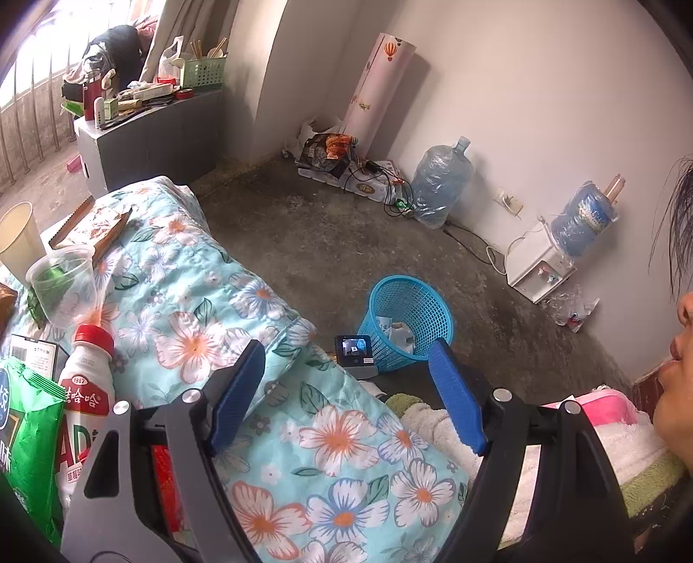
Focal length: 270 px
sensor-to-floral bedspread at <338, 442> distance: 20 centimetres.
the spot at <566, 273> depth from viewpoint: 111 centimetres.
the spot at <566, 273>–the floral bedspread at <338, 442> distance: 153 centimetres.
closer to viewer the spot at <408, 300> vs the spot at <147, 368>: The spot at <147, 368>.
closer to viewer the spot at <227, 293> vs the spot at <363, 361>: The spot at <227, 293>.
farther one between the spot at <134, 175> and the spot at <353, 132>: The spot at <353, 132>.
